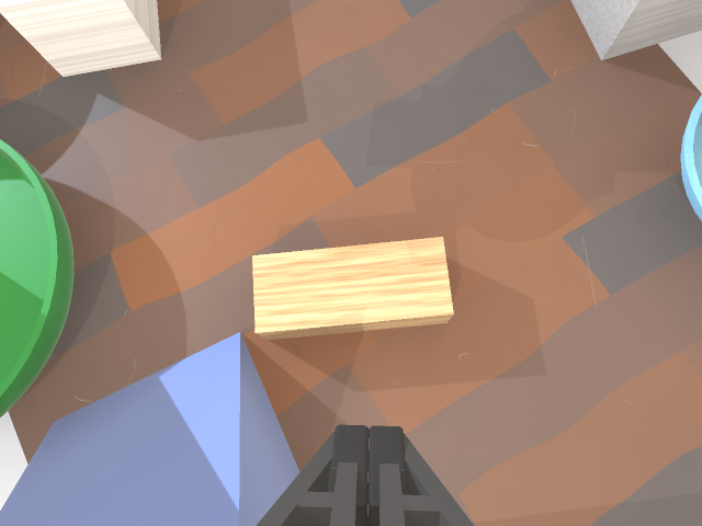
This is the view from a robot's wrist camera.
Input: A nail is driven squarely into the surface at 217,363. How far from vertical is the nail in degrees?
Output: 56
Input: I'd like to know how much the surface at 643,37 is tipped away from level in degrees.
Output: 90
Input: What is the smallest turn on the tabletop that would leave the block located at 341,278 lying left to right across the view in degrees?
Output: 5
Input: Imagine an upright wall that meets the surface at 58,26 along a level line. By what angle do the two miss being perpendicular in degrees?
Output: 90
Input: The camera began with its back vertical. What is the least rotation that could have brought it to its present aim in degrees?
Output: 75
